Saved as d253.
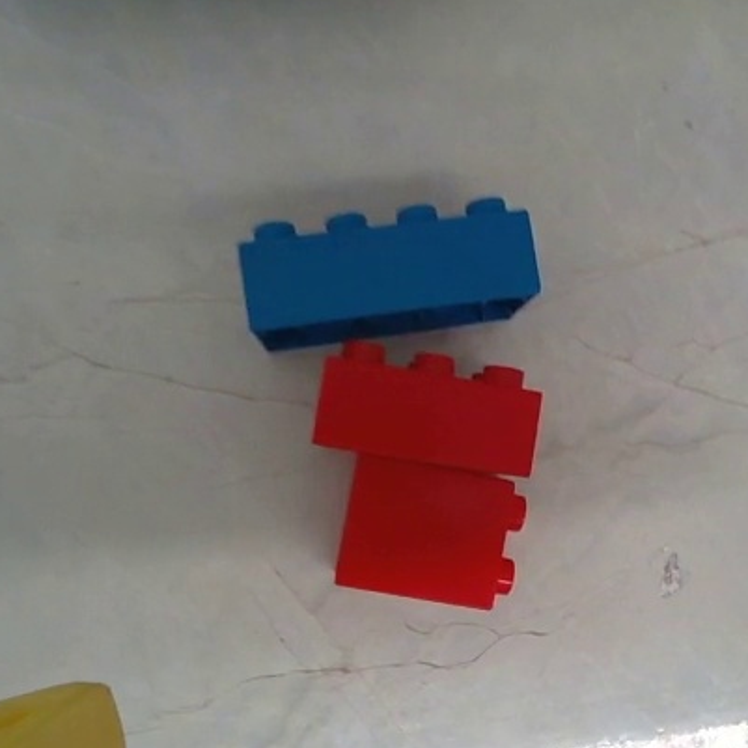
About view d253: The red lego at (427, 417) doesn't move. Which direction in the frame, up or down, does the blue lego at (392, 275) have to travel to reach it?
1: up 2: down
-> 2
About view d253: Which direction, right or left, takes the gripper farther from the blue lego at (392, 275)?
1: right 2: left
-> 1
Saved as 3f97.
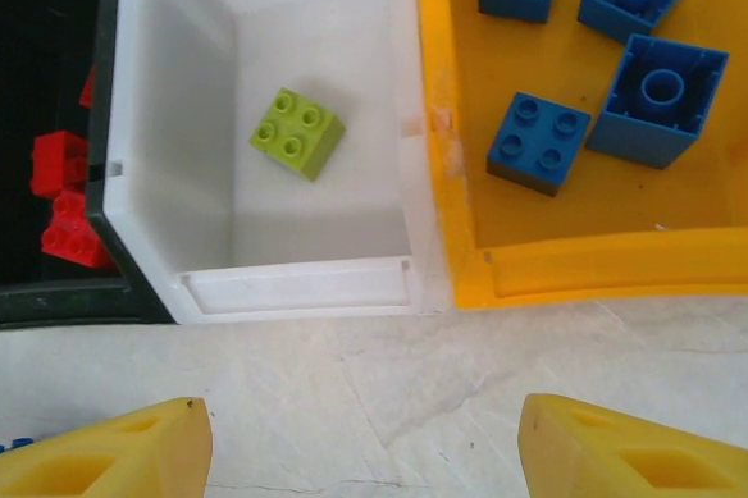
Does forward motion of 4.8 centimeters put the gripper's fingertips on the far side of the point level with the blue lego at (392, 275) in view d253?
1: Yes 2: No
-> 2
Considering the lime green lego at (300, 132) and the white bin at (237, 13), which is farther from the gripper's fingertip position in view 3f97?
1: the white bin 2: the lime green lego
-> 1
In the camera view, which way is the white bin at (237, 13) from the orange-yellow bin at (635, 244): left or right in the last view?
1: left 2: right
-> 1
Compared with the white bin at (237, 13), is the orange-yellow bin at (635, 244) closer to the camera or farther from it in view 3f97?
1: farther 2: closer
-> 2
